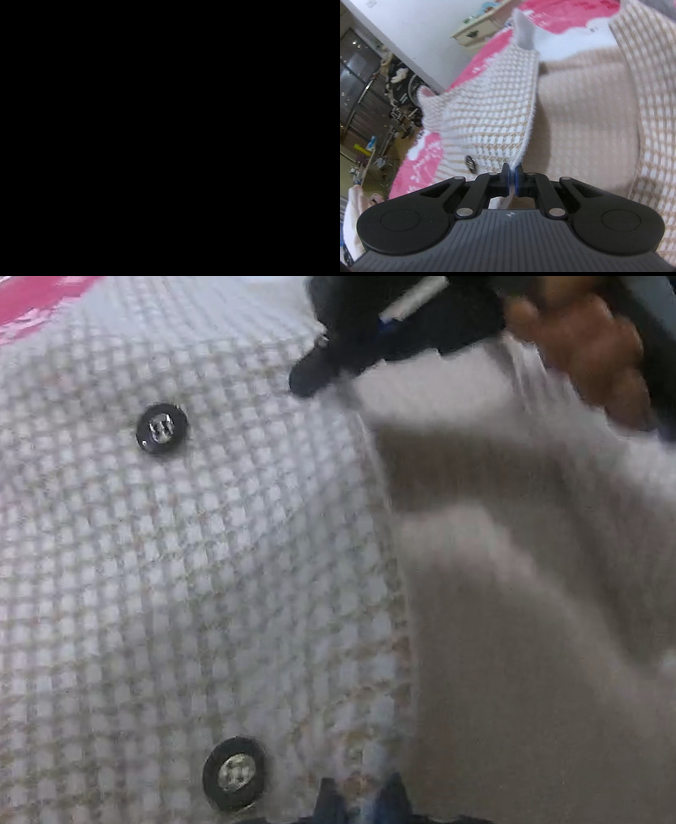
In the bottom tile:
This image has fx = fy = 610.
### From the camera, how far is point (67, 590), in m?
0.237 m.

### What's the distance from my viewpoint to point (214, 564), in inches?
9.4 in.

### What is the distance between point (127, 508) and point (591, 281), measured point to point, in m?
0.210 m.

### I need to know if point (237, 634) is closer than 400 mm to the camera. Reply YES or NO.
YES.

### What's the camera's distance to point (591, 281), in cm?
17.5 cm.

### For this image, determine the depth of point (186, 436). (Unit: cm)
27.8 cm.

